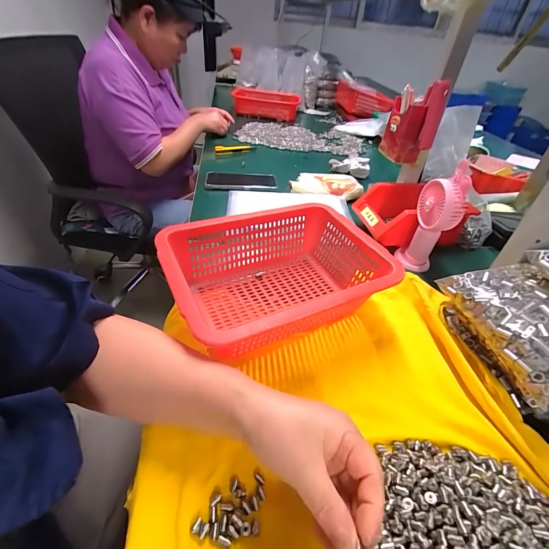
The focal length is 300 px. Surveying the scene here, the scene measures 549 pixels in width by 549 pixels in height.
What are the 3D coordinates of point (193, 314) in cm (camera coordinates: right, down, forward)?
(-7.5, 3.7, 27.9)

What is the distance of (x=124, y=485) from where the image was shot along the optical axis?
393 mm

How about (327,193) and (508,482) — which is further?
(327,193)

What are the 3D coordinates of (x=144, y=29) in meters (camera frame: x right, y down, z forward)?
(-0.333, -0.625, 0.771)

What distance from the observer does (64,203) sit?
1.011 metres

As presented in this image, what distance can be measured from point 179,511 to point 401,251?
1.615 ft

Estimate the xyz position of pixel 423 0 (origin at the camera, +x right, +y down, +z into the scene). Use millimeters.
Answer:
(220, -405, 446)

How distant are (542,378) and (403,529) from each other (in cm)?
17.8

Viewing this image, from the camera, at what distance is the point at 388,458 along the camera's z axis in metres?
0.283

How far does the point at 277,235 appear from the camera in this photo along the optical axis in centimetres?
46.0

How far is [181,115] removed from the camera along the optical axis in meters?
0.976

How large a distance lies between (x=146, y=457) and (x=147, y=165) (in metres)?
0.793

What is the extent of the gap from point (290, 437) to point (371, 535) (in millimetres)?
71

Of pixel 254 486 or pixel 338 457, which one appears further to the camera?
pixel 254 486

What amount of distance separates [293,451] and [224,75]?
6.790ft

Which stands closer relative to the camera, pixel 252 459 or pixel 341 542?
pixel 341 542

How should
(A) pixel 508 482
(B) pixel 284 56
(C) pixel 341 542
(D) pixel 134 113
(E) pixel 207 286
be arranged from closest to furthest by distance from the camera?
(C) pixel 341 542 → (A) pixel 508 482 → (E) pixel 207 286 → (D) pixel 134 113 → (B) pixel 284 56

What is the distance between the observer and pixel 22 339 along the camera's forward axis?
0.220 m

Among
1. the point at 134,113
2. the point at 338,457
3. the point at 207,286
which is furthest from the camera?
the point at 134,113

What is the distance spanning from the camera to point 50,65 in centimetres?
94.1

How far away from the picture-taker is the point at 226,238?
0.414m

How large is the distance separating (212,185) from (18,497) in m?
0.604

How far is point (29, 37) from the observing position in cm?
88.9
